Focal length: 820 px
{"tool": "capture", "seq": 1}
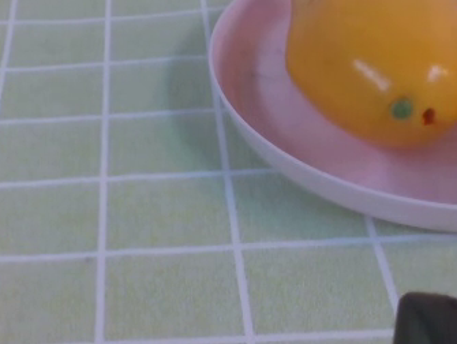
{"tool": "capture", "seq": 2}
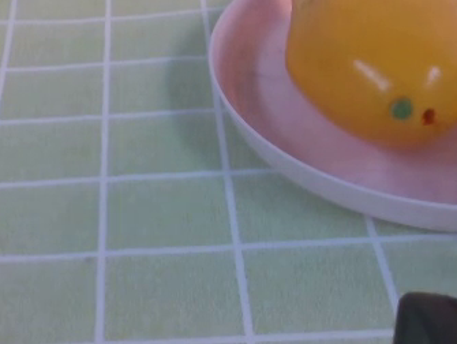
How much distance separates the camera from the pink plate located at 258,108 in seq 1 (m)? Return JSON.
{"value_m": 0.353}
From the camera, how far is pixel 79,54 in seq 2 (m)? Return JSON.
{"value_m": 0.391}
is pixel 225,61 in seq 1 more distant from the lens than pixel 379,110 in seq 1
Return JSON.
{"value": true}
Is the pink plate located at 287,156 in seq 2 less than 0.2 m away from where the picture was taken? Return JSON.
{"value": false}
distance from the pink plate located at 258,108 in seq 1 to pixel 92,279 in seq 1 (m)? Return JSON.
{"value_m": 0.112}
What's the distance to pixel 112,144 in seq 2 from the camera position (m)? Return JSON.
{"value_m": 0.340}
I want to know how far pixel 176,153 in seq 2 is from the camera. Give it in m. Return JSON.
{"value_m": 0.336}
